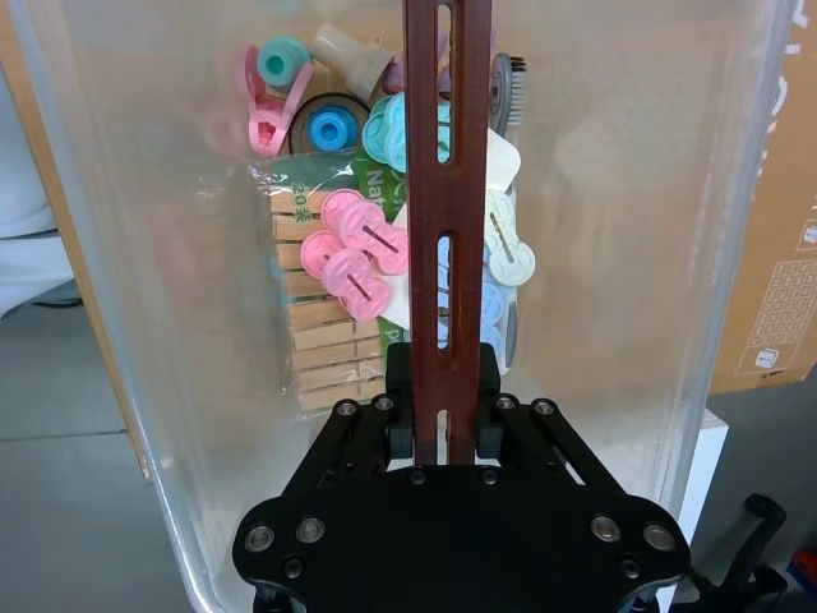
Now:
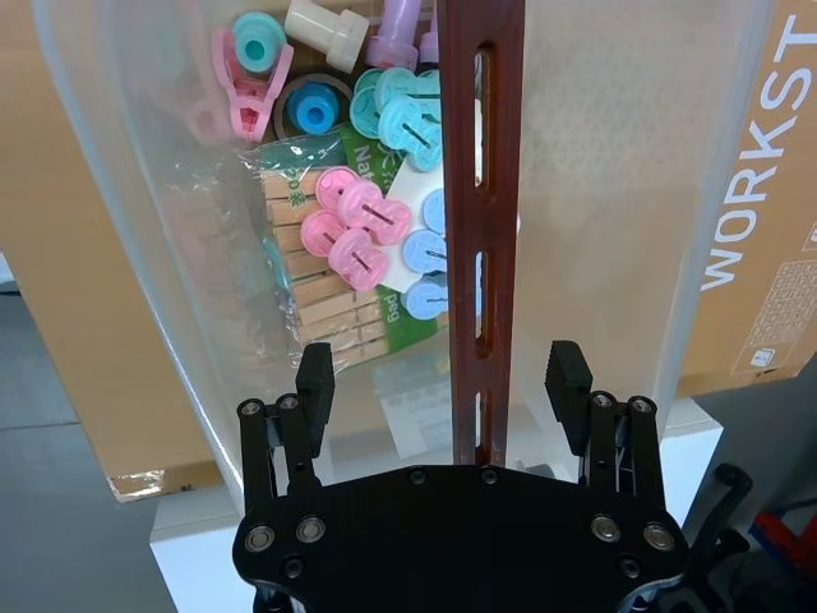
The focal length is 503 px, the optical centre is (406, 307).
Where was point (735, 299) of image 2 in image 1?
[733, 298]
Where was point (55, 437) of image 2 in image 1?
[90, 447]
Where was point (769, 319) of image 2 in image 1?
[769, 319]
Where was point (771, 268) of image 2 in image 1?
[766, 268]
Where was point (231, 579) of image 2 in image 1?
hidden
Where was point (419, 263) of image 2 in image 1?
hidden
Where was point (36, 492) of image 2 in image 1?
[70, 501]
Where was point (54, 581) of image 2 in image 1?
[81, 593]
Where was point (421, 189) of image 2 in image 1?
hidden
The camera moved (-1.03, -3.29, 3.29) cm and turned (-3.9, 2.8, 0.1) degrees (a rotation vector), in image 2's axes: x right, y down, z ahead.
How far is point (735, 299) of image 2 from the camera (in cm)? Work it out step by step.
Same point in image 1: (733, 298)
Lens distortion: small
With the camera's turn undone = (733, 298) rotated by (3.9, -2.8, -0.1) degrees = (700, 264)
Parallax in x = 700 − 735 = -35 px
Pixels from centre = 700 − 406 = 294 px
Depth = (focal length × move right − pixels from centre × move ahead) ÷ parallax = (503 × (-1.03) − 294 × 3.29) ÷ (-35) = (-518.09 − 967.26) ÷ (-35) = -1485.35 ÷ (-35) = 42.4 cm
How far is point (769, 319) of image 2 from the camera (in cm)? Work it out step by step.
Same point in image 1: (769, 319)
Lens distortion: small
With the camera's turn undone = (769, 319) rotated by (3.9, -2.8, -0.1) degrees = (733, 284)
Parallax in x = 733 − 769 = -36 px
Pixels from centre = 733 − 406 = 327 px
Depth = (focal length × move right − pixels from centre × move ahead) ÷ parallax = (503 × (-1.03) − 327 × 3.29) ÷ (-36) = (-518.09 − 1075.83) ÷ (-36) = -1593.92 ÷ (-36) = 44.3 cm
